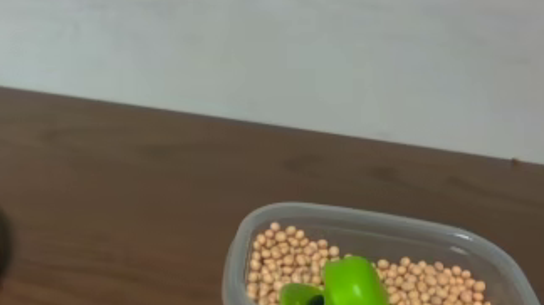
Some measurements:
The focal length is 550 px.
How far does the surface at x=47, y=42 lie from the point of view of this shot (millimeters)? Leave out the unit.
590
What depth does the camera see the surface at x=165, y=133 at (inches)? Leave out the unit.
22.2
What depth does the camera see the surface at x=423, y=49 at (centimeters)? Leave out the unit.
56.9
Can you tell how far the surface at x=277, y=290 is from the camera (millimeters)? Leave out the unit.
282
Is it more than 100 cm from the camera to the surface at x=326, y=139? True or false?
False.
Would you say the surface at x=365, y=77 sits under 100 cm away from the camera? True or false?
True.
